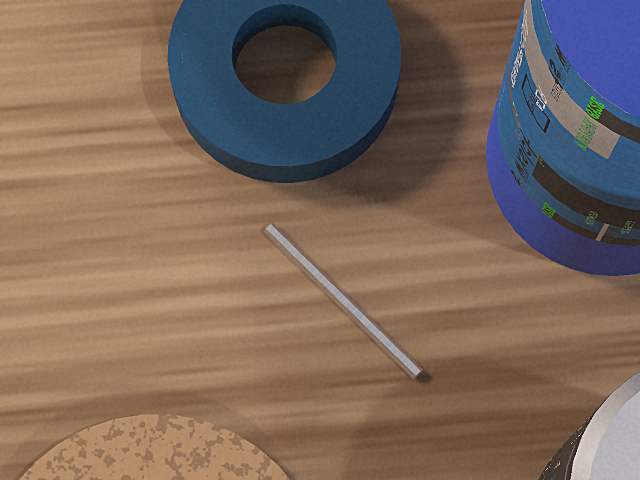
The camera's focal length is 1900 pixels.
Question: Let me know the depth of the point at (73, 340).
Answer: 573 millimetres

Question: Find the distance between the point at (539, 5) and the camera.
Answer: 443 millimetres

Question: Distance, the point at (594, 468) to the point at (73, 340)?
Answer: 186 millimetres

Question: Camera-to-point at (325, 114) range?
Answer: 570 millimetres

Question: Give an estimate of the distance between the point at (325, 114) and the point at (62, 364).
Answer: 109 millimetres

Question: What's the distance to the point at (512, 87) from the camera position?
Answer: 506 millimetres

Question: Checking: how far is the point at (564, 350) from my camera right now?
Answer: 572 millimetres

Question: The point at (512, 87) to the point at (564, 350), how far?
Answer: 102 millimetres

